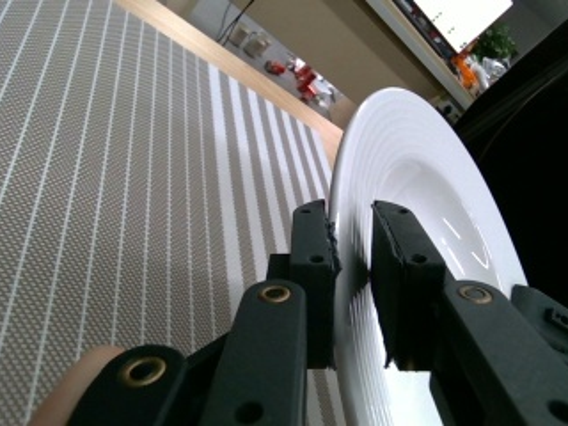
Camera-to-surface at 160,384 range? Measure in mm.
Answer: 53
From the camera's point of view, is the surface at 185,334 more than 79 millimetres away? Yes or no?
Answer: Yes
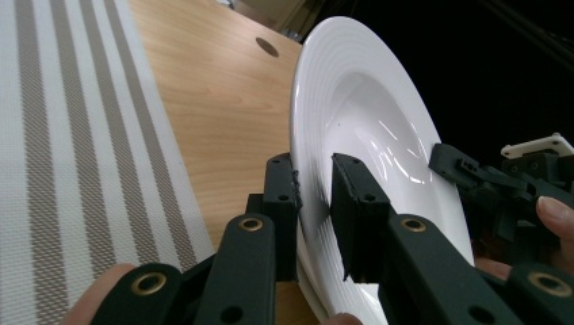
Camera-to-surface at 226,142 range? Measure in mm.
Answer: 278
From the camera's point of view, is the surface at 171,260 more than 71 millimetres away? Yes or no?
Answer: Yes
